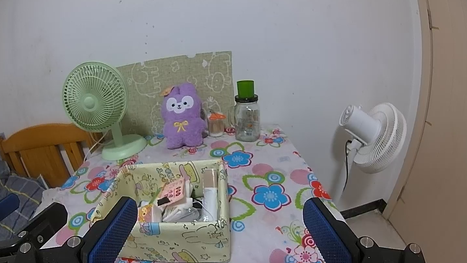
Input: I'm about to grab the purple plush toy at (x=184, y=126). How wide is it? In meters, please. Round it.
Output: About 0.12 meters.
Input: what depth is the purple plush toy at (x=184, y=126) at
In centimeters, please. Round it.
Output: It's about 61 centimeters away.
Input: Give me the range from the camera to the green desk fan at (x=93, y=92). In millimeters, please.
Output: About 457 millimeters from the camera.
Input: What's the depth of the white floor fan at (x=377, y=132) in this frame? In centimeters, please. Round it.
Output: Estimated at 56 centimeters.
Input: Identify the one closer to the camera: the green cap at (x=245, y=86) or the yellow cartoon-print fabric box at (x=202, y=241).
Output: The yellow cartoon-print fabric box is closer.
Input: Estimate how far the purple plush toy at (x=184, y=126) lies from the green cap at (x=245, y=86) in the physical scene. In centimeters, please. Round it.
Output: Roughly 22 centimeters in a straight line.
